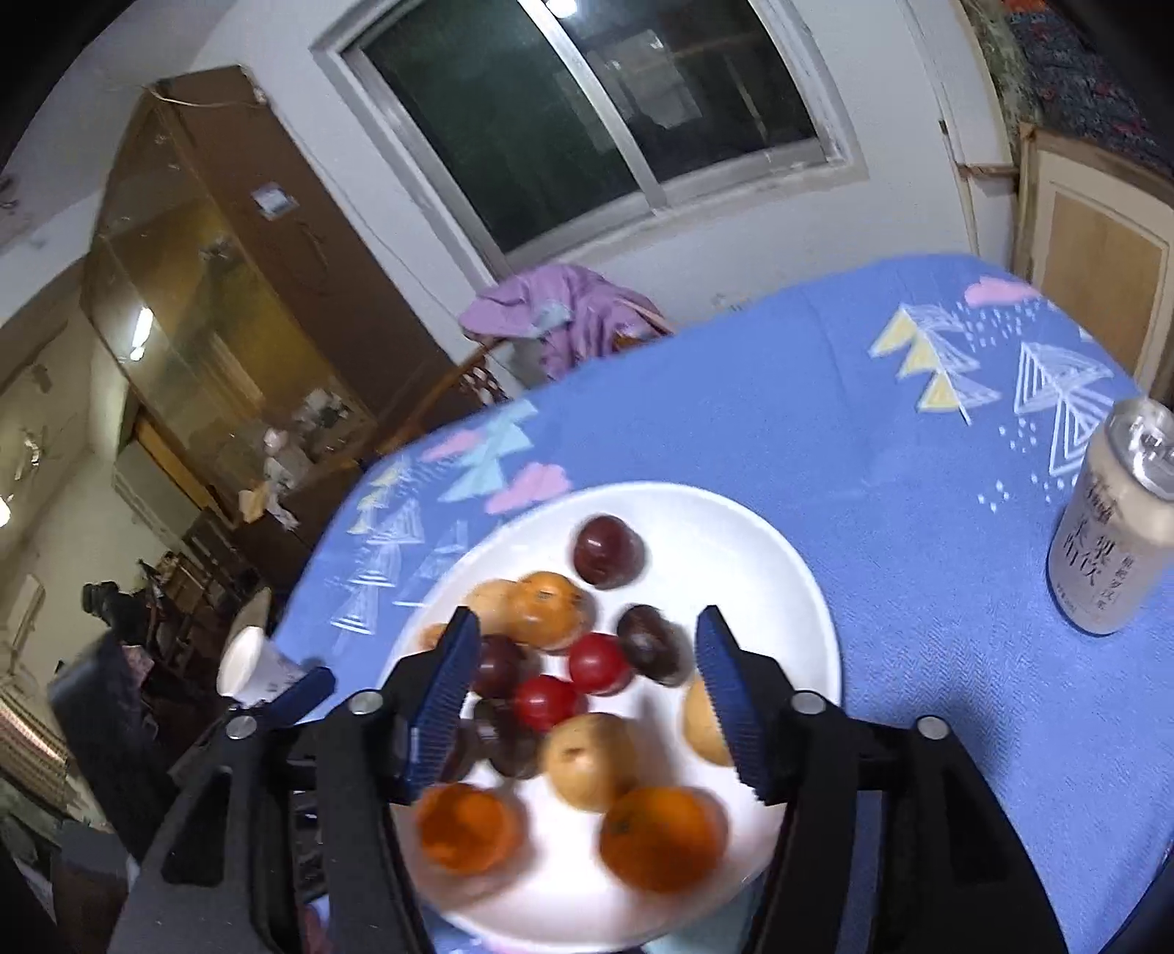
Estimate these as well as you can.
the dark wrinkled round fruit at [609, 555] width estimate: 42 mm.
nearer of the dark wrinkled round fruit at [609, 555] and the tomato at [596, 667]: The tomato.
